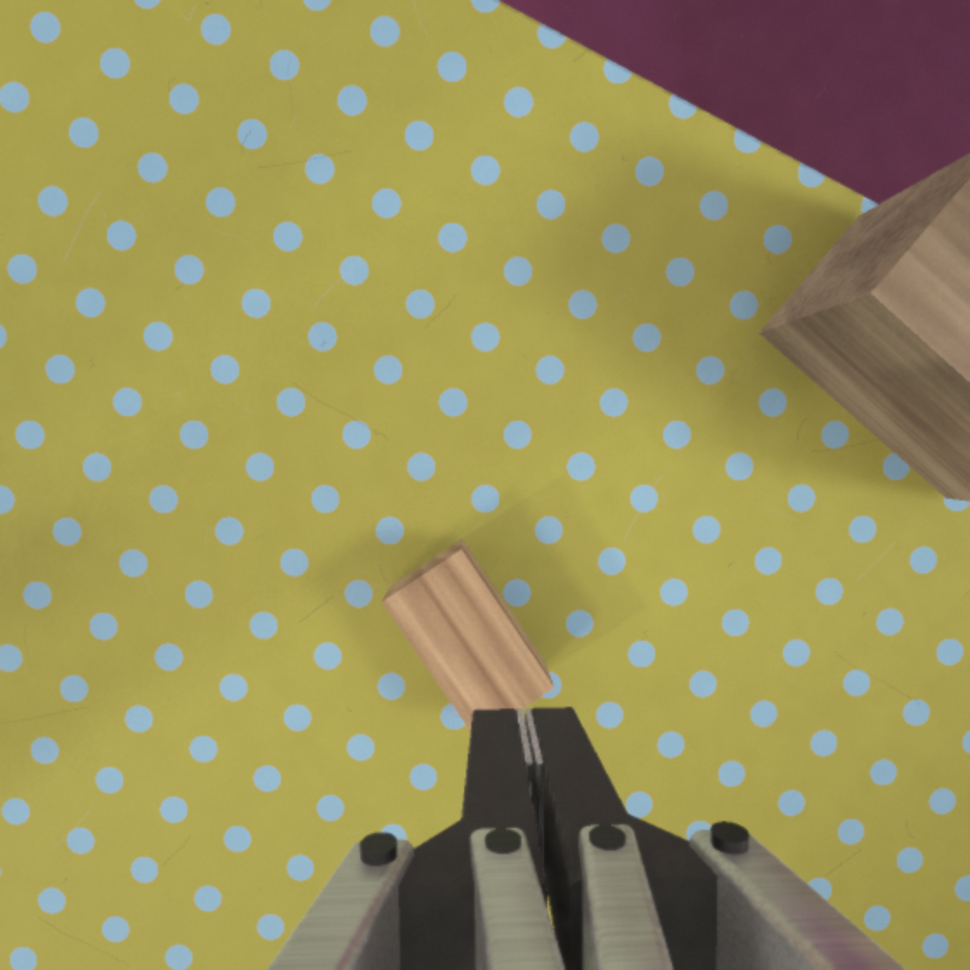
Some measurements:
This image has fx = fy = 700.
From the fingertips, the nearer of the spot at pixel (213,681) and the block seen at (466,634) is the block seen at (466,634).
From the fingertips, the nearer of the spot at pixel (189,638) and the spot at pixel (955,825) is the spot at pixel (189,638).
